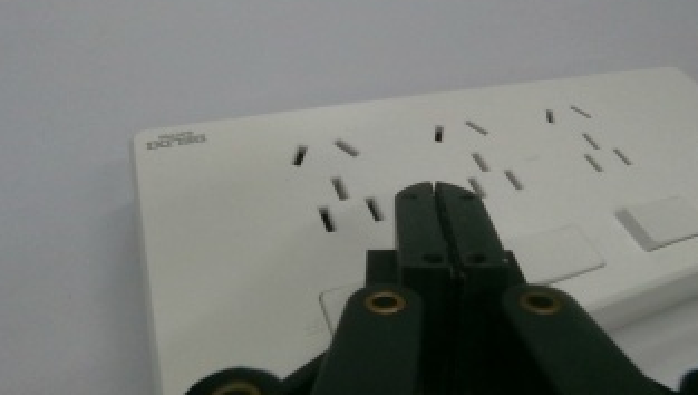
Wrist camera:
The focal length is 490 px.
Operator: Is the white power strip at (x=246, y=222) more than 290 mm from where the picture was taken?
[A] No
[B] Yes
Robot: [A]
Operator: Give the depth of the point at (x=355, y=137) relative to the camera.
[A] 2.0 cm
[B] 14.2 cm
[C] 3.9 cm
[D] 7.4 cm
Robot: [B]
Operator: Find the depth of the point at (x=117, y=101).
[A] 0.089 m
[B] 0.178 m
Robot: [B]
